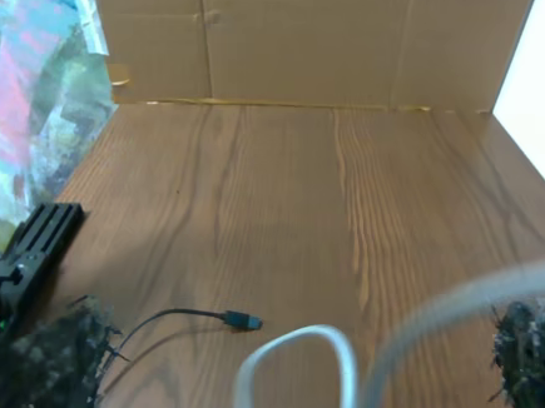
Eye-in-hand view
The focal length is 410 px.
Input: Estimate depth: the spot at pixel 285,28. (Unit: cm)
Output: 77.5
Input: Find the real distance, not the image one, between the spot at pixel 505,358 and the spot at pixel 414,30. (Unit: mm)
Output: 802
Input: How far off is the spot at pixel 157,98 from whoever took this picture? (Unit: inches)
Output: 35.2
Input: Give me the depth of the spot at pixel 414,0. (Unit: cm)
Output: 72.5
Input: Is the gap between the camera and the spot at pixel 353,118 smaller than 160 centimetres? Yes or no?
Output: yes
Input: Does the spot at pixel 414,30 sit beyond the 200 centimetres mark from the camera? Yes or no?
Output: no
